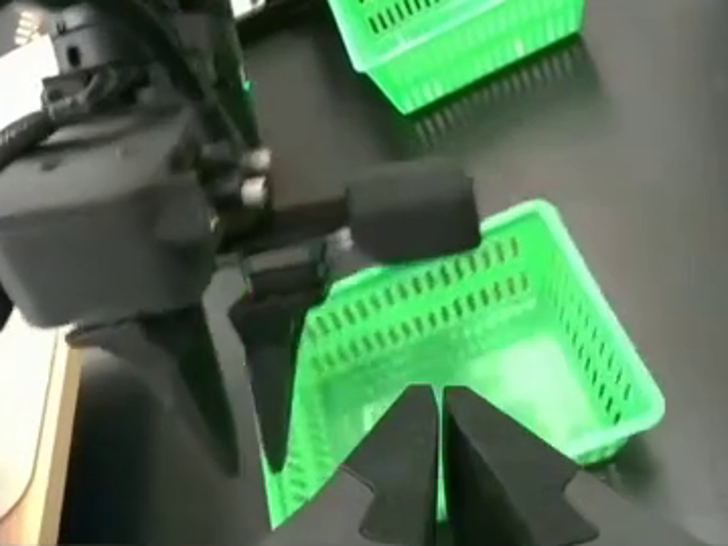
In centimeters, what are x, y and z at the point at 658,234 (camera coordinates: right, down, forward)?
(14.7, -1.9, 32.5)

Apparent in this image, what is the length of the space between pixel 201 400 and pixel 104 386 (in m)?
0.216

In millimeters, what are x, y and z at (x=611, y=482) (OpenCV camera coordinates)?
(106, 89, 274)

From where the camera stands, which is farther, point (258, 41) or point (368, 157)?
point (258, 41)

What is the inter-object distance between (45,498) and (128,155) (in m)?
0.245

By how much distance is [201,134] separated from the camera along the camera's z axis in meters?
0.181

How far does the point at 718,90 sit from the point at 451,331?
0.198m

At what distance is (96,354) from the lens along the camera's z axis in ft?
1.425

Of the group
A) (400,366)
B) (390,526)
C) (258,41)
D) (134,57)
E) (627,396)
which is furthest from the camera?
(258,41)

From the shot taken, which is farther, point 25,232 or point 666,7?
point 666,7

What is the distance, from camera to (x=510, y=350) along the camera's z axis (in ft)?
1.057

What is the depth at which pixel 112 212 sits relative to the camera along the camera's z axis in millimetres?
146

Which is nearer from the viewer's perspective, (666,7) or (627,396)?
(627,396)

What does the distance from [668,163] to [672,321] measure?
93mm

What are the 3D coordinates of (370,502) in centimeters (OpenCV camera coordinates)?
(0.1, 2.3, 6.5)

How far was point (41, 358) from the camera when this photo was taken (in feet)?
1.218

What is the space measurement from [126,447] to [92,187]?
0.275 metres

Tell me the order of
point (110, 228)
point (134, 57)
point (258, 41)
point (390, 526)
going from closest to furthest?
point (390, 526)
point (110, 228)
point (134, 57)
point (258, 41)

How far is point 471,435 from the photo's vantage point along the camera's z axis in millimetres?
83

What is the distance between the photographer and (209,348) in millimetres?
243

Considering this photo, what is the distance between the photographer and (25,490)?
0.332 metres

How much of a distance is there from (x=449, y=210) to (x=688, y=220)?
0.618 feet

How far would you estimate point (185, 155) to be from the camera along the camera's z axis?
163mm
